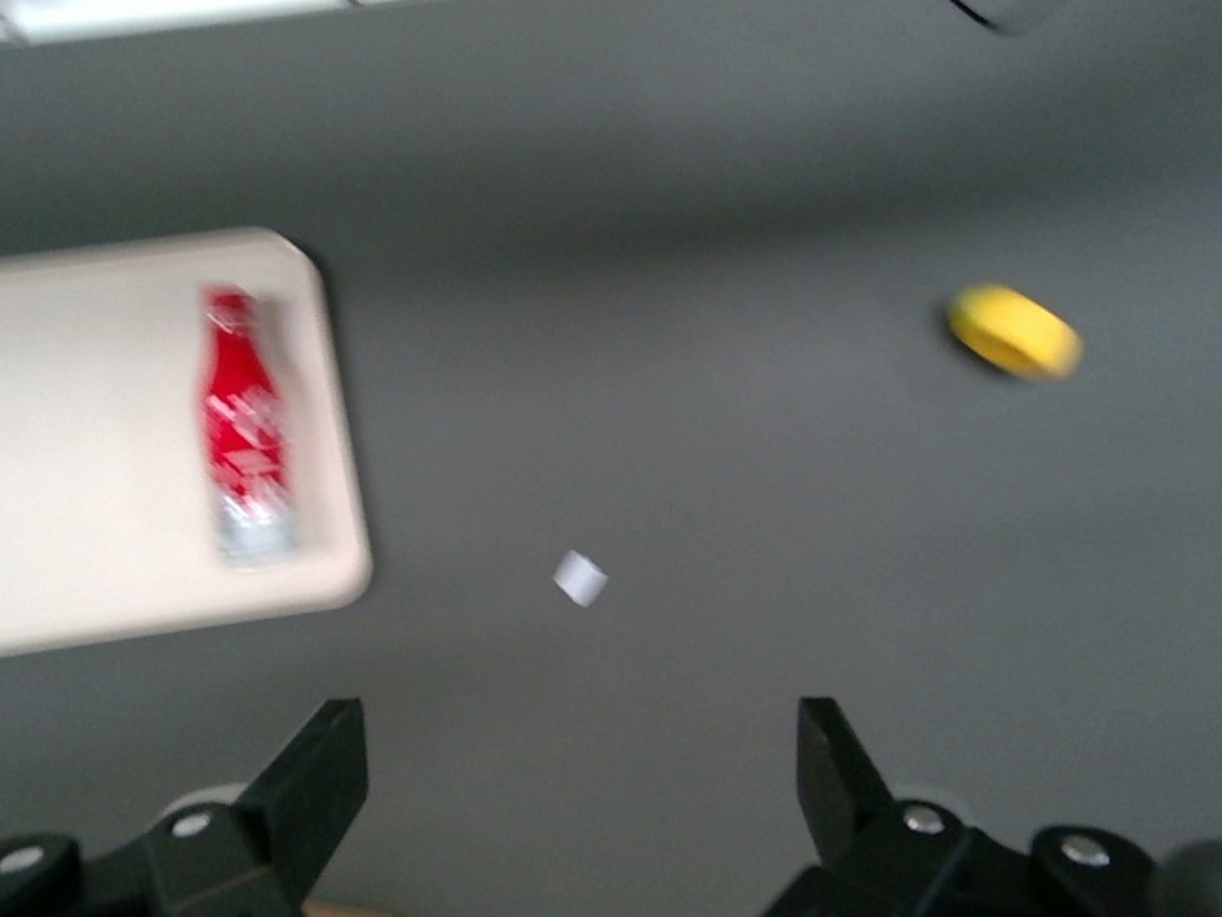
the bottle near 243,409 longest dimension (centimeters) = 20
